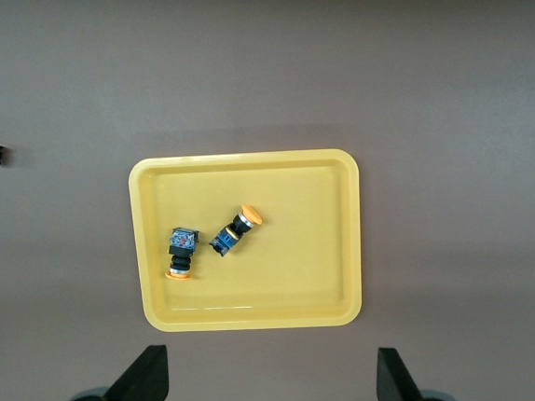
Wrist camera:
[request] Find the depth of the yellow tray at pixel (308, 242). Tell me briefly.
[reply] The estimated depth of the yellow tray at pixel (308, 242) from the camera is 55.7 centimeters.
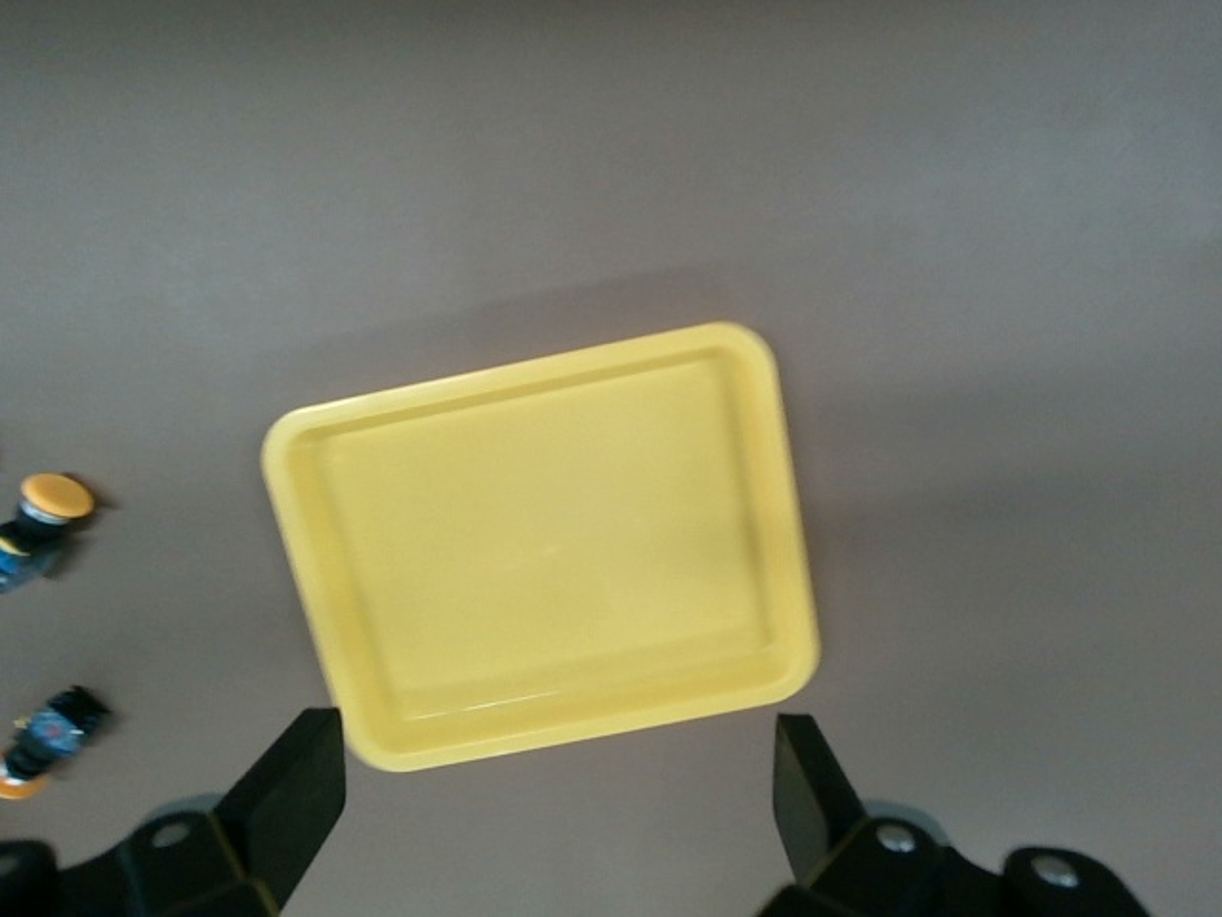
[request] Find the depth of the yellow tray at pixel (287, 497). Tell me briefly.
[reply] The estimated depth of the yellow tray at pixel (287, 497) from the camera is 47.8 centimeters.
